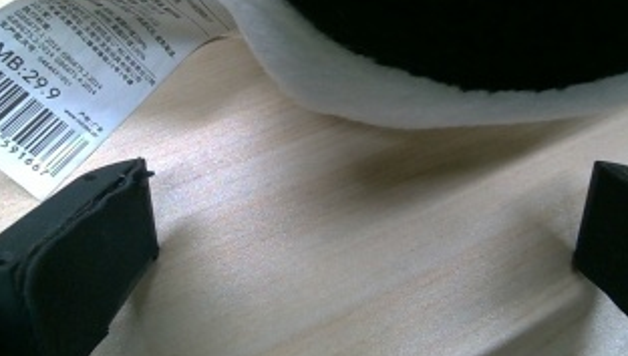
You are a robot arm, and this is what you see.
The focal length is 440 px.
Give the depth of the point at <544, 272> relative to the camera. 0.095 m.
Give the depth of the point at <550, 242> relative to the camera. 0.097 m.
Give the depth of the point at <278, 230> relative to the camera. 0.101 m.
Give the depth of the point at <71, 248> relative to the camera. 0.063 m.
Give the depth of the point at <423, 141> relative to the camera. 0.108 m.
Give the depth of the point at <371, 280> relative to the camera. 0.096 m.
